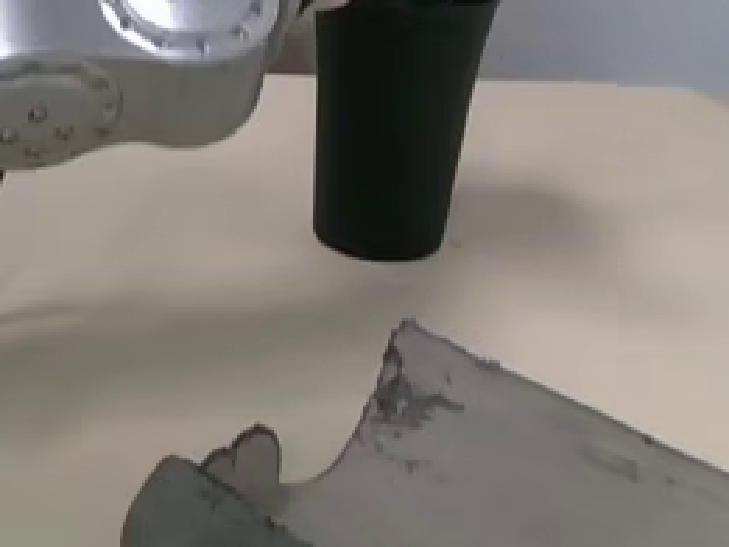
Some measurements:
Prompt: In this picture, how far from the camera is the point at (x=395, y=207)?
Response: 503 mm

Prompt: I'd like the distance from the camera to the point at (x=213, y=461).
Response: 304 mm

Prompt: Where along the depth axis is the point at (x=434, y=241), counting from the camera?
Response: 524 mm

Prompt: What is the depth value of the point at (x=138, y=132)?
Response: 335 mm

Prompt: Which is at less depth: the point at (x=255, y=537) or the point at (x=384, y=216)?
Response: the point at (x=255, y=537)

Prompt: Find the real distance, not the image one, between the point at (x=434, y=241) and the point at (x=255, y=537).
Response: 265 mm

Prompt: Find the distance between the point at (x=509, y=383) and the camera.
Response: 354 mm

